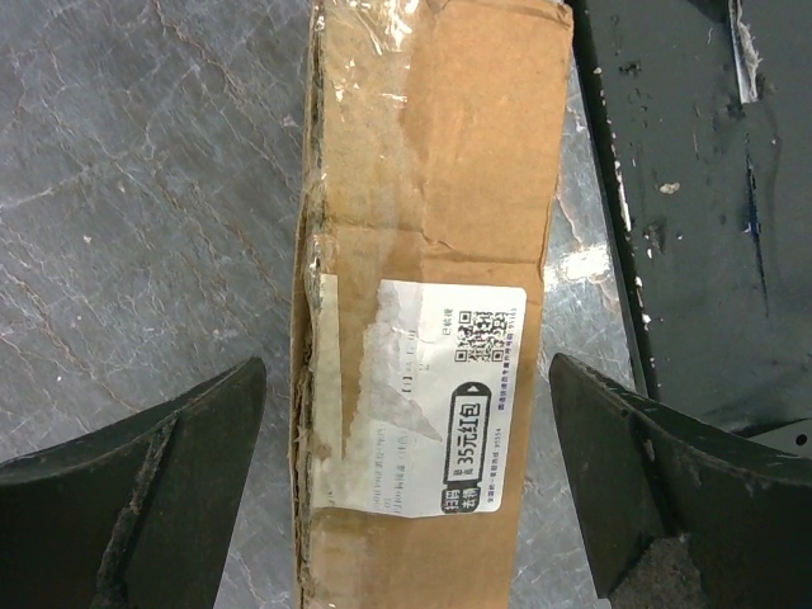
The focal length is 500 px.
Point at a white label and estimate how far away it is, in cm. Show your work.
Pixel: (426, 443)
Opposite edges: (404, 516), (432, 284)
Size in pixels = sqrt((432 - 404)^2 + (516 - 284)^2) = 234 px
True size ≈ 7.5 cm
Depth = focal length * true size / size in pixels = 500 * 7.5 / 234 = 16.0 cm
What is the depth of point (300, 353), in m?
0.154
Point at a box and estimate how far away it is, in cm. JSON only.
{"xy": [435, 98], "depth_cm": 13.7}
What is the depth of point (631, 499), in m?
0.095
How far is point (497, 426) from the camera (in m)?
0.159
